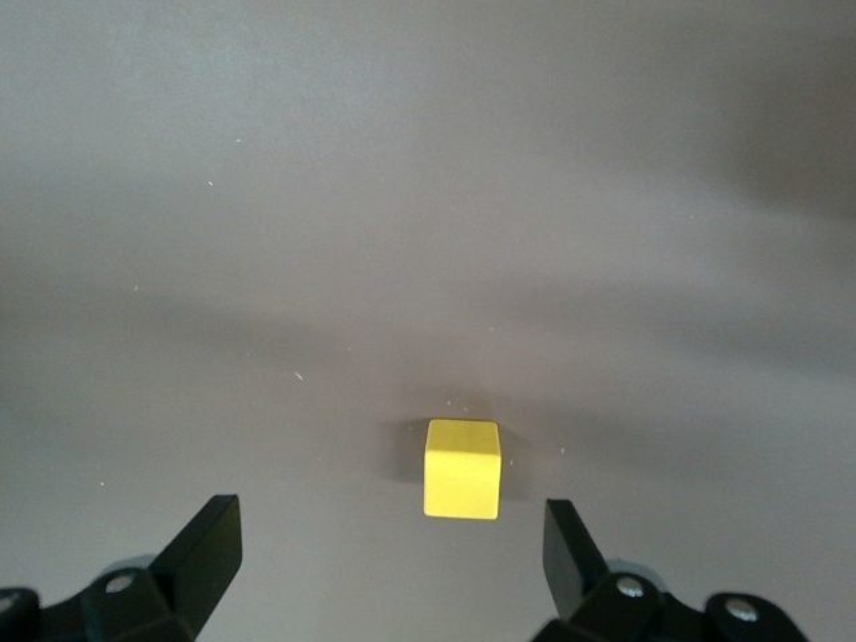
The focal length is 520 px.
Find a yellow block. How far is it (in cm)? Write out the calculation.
Position in the image: (462, 447)
Edges: (460, 518), (464, 420)
Size in pixels = √((464 − 460)² + (518 − 420)²) = 98 px
True size ≈ 6.6 cm
Distance from the camera = focal length × true size / size in pixels = 520 × 6.6 / 98 = 35.0 cm
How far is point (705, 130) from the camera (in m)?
0.316
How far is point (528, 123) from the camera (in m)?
0.322
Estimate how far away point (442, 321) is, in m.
0.360
